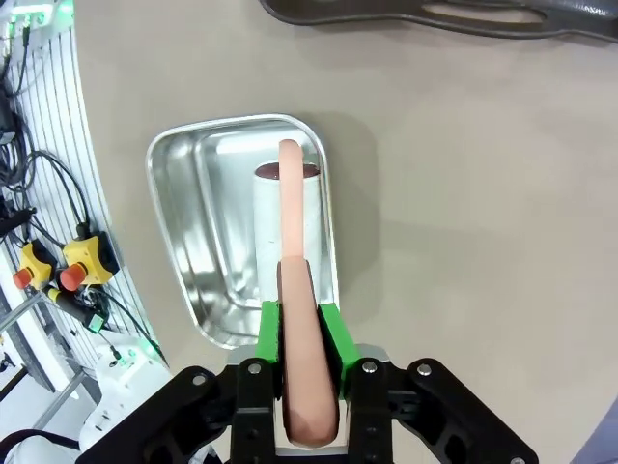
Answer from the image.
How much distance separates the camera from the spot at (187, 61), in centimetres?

23.9 cm

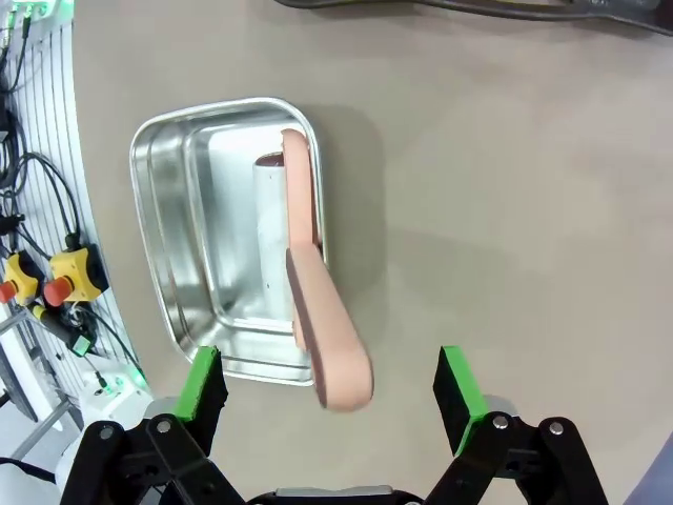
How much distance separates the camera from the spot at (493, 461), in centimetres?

7.7 cm

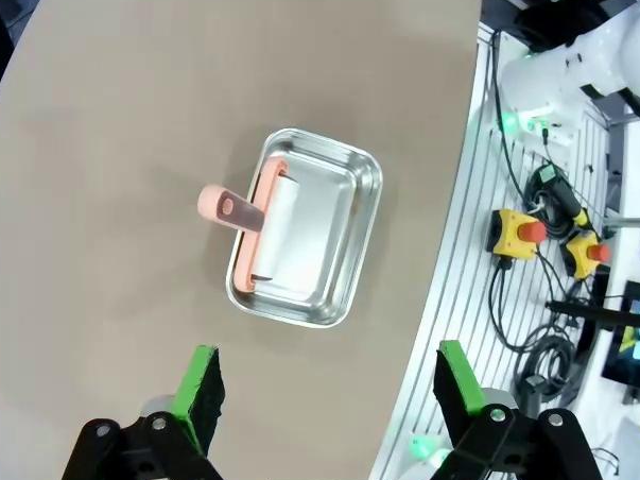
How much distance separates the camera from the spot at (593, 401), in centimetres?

71.7 cm

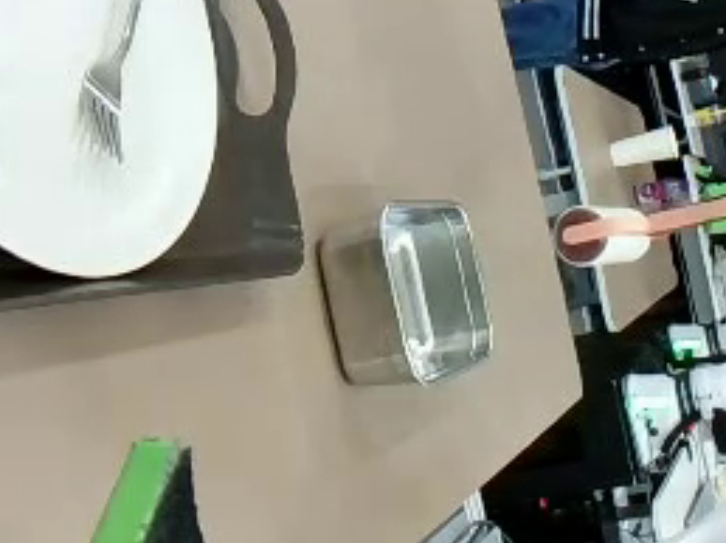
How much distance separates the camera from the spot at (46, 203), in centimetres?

42.9 cm

